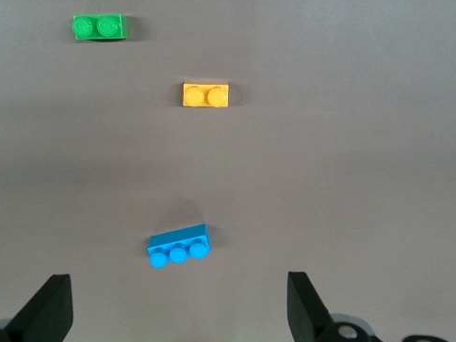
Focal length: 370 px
To point the jaws dead-on at the green brick @ (100, 26), how much should they move horizontally and vertically in the end effector's frame? Round it.
Answer:
left: 5 in, up: 7 in
Teleop check — nudging the hand 20 in forward, would it still be short of the yellow block @ (206, 95)? (yes/no)
Answer:
no
Find the blue brick and give the pixel.
Answer:
(180, 245)
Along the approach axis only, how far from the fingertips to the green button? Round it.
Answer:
I can't tell, because I don't see any green button.
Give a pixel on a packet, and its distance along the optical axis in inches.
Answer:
This photo doesn't show any packet.
